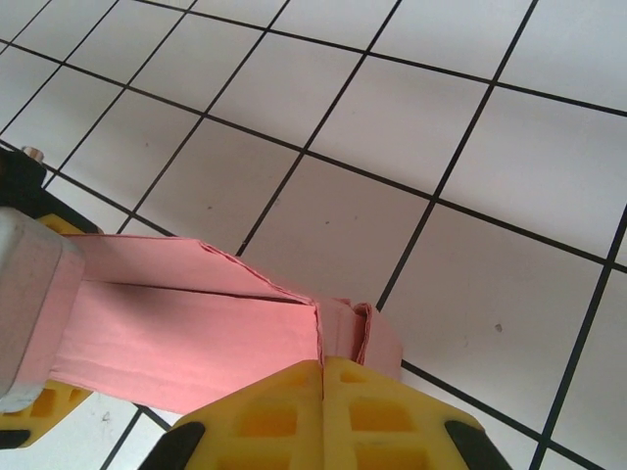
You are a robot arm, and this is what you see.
What is the distance between the camera and the point at (178,106)?
=> around 13.1 in
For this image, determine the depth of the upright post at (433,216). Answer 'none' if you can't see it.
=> none
How far is the point at (463,111) located from the point at (113,163)?
=> around 11.0 in
Give a pixel on the paper box, and its distance along the optical axis in inches. Answer 'none' if you can't see it.
=> (196,333), 5.2 in
